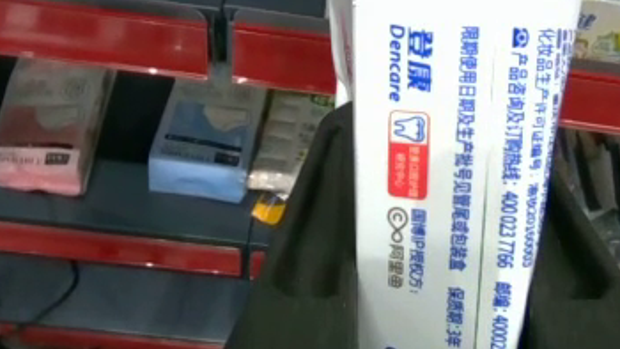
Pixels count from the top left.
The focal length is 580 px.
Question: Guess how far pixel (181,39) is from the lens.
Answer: 0.364 m

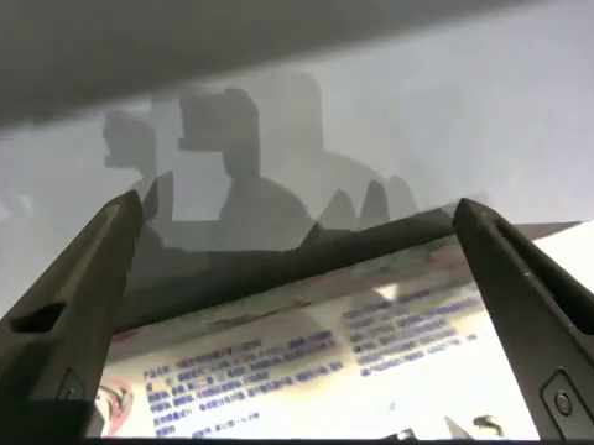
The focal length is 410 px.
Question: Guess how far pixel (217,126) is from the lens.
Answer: 0.181 m

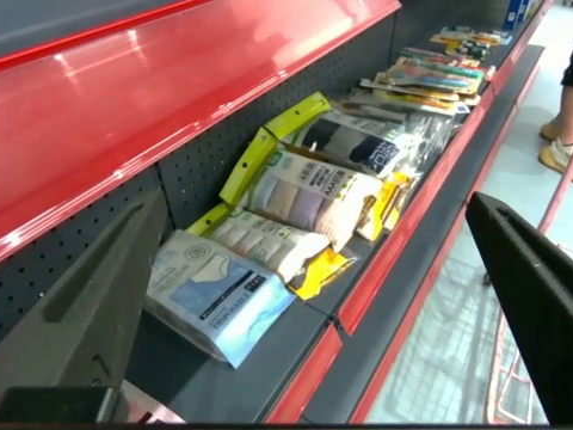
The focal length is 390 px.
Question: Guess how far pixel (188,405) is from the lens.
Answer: 0.430 m

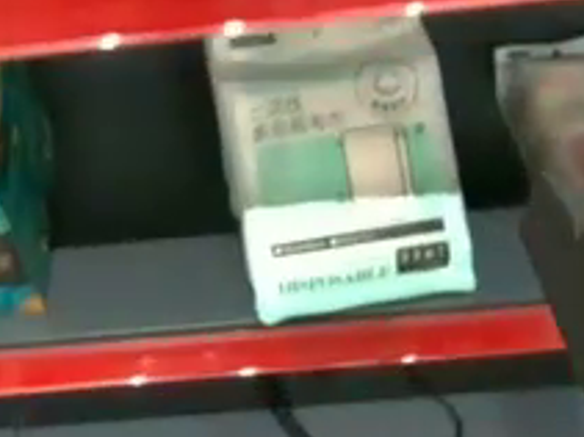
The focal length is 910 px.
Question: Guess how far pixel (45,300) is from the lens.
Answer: 0.756 m

